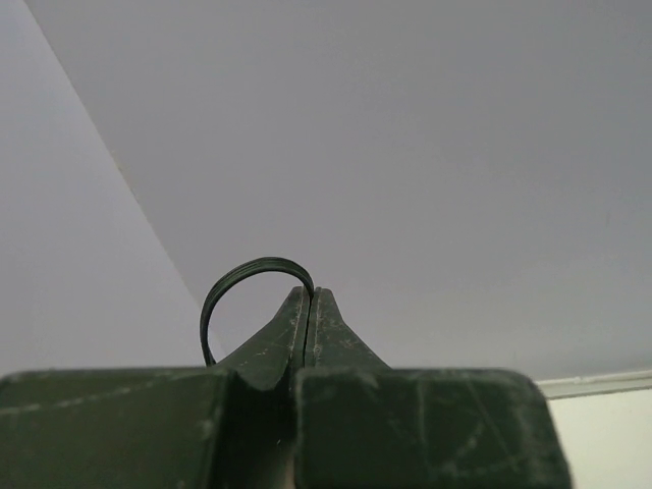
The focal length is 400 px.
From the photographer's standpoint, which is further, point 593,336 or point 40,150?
point 593,336

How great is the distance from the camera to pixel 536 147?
20.06 inches

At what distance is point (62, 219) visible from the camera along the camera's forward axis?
17.12 inches

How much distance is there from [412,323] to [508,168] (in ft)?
0.979

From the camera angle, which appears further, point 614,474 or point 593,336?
point 593,336

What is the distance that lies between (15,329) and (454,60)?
53.2 cm

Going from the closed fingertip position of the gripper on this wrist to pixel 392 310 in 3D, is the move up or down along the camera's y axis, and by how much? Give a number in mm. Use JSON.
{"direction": "down", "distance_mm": 85}

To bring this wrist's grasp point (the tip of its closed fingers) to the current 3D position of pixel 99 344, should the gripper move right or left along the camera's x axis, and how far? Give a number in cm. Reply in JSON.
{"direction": "left", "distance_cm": 25.6}

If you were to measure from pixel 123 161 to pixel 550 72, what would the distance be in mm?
558

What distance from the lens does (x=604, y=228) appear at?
566 mm

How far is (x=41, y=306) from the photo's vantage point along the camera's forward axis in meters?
0.389

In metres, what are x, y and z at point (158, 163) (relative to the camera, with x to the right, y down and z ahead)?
(-0.237, -0.120, 0.551)

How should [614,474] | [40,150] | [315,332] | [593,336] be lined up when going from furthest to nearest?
1. [593,336]
2. [614,474]
3. [40,150]
4. [315,332]

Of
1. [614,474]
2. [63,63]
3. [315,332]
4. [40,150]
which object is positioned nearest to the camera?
[315,332]

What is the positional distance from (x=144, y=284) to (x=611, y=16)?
2.131ft

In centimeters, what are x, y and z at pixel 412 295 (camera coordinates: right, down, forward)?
(13.6, 7.5, 65.3)

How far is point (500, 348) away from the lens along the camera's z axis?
70.3 cm

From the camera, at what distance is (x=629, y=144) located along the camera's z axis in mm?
500

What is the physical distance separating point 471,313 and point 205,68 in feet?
1.768

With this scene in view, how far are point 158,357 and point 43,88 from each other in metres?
0.360

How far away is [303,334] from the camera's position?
0.096 meters

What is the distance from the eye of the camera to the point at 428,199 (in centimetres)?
55.8

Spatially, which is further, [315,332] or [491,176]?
[491,176]

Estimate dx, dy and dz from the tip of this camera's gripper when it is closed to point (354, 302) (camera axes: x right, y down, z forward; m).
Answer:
(0.048, 0.070, 0.518)

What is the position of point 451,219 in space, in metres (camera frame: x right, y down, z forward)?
(0.177, -0.044, 0.574)

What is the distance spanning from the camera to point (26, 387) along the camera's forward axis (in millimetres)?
33

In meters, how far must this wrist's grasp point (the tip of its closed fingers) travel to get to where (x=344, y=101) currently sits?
0.398
